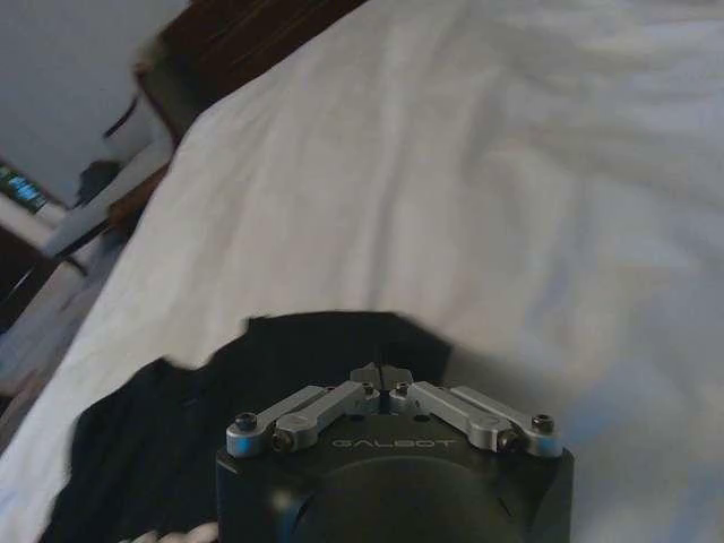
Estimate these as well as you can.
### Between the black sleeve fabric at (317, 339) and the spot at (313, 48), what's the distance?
approx 100.2 cm

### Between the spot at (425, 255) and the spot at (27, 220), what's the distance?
approx 554.1 cm

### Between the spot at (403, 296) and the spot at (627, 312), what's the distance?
approx 17.7 cm

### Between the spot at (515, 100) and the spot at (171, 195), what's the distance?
approx 89.9 cm

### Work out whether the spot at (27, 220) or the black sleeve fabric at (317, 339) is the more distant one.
The spot at (27, 220) is further.

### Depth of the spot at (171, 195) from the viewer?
About 110.4 cm.

